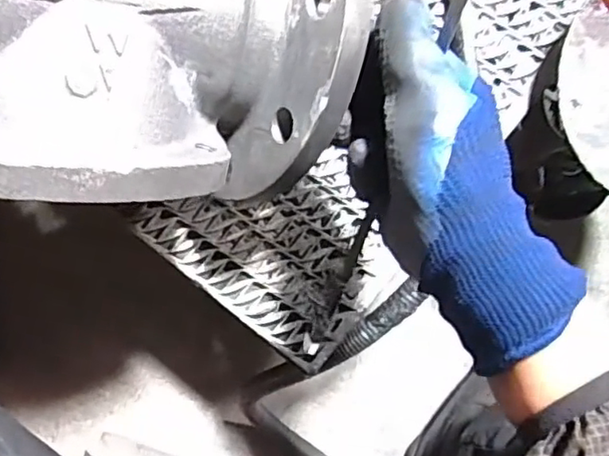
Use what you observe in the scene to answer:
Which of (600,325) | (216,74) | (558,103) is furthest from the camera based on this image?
(600,325)

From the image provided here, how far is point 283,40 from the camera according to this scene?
31.7cm

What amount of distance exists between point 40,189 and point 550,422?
0.230m

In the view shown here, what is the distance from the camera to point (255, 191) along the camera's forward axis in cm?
34.3

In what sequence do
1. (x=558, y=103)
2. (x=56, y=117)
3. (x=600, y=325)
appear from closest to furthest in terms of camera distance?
(x=56, y=117) → (x=558, y=103) → (x=600, y=325)

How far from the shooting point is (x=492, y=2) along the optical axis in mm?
488

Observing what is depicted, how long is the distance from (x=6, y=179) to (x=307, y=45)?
5.95 inches

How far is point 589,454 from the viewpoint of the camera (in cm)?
23.4

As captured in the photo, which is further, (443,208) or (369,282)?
(369,282)

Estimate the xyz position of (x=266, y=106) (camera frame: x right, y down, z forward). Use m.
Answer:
(-0.021, -0.063, 0.334)

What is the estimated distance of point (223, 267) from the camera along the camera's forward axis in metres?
0.448

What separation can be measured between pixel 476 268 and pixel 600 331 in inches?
20.42

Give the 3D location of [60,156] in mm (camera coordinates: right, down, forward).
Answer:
(-101, -29, 252)

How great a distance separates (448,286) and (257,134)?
13.3 cm

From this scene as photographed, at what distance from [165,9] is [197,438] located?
487 millimetres

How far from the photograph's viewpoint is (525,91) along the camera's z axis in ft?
1.580

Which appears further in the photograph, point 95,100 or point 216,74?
point 216,74

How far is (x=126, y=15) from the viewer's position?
26.7 cm

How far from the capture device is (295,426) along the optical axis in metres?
0.666

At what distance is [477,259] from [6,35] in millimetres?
212

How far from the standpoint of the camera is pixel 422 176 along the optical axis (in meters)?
0.271

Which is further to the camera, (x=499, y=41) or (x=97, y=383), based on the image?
(x=97, y=383)

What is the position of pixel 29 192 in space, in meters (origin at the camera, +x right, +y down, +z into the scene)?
(-0.115, -0.014, 0.249)
